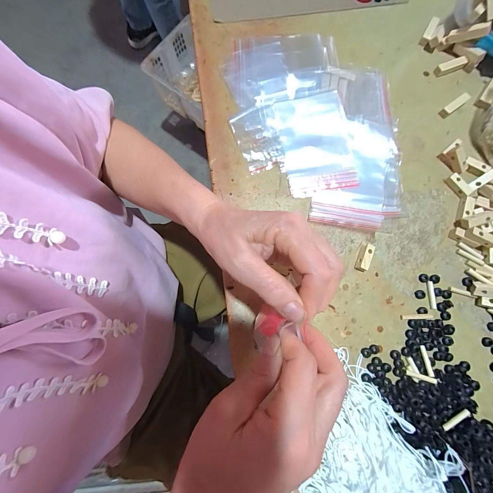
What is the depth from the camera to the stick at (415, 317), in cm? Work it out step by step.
Opposite edges: (400, 317), (434, 316)
Actual span parallel to the image plane: about 3.8 cm
Span in pixels = sqrt((434 - 400)^2 + (317 - 316)^2) = 34 px
Focal length: about 250 px
Depth = focal length * actual span / span in pixels = 250 * 3.8 / 34 = 27.9 cm
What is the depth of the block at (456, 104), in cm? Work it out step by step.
Opposite edges: (439, 116), (469, 94)
Actual span parallel to the image plane: about 4.7 cm
Span in pixels = sqrt((469 - 439)^2 + (116 - 94)^2) = 37 px
Depth = focal length * actual span / span in pixels = 250 * 4.7 / 37 = 31.8 cm
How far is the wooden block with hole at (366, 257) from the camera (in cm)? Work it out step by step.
Opposite edges: (369, 243), (360, 271)
Actual span parallel to the image plane: about 3.4 cm
Span in pixels = sqrt((369 - 360)^2 + (271 - 243)^2) = 29 px
Depth = focal length * actual span / span in pixels = 250 * 3.4 / 29 = 29.3 cm
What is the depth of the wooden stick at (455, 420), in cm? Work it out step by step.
Opposite edges: (443, 429), (469, 411)
Actual span parallel to the image plane: about 3.2 cm
Span in pixels = sqrt((469 - 443)^2 + (429 - 411)^2) = 32 px
Depth = focal length * actual span / span in pixels = 250 * 3.2 / 32 = 25.0 cm
